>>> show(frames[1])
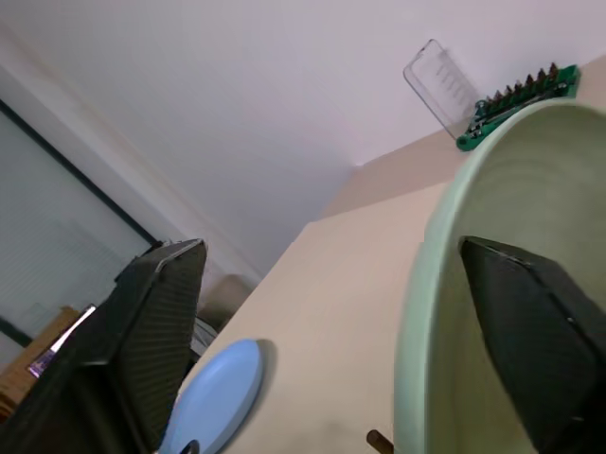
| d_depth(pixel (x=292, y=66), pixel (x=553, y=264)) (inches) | 28.7 |
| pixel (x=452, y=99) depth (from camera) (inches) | 24.8 |
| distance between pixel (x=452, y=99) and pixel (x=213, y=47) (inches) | 22.2 |
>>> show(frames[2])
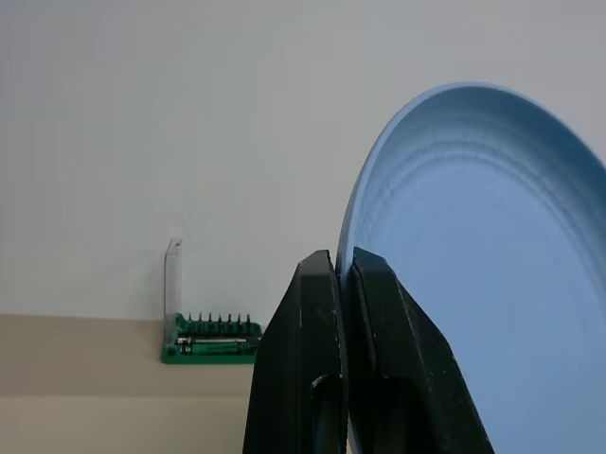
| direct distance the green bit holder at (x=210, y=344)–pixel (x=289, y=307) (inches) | 21.6 |
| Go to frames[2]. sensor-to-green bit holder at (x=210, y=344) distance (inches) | 22.6 |
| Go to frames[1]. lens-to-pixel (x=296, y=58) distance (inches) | 30.9 |
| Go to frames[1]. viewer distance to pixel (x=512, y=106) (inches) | 21.7 |
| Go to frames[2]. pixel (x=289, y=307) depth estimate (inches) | 2.8 |
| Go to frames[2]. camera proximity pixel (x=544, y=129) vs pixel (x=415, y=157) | pixel (x=415, y=157) |
